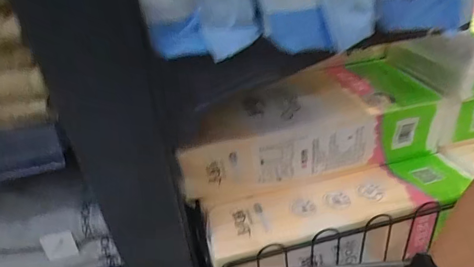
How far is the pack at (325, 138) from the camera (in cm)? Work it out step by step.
Edges: (178, 156), (441, 97)
Actual size ≈ 39.7 cm
Size in the image = √((441 - 178)² + (156 - 97)²) = 270 px
Focal length ≈ 340 px
Depth = focal length · actual size / size in the image = 340 · 39.7 / 270 = 50.0 cm
